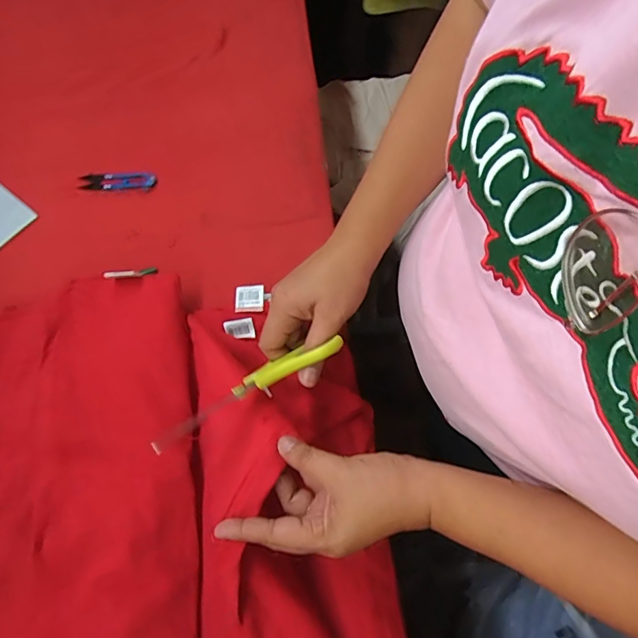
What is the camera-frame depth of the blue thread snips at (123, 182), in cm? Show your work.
Opposite edges: (80, 183), (157, 181)
Actual size across the view ≈ 10.3 cm
Apparent size = √((157 - 80)² + (183 - 181)²) = 77 px
Focal length ≈ 460 px
Depth = focal length × actual size / apparent size = 460 × 10.3 / 77 = 61.5 cm
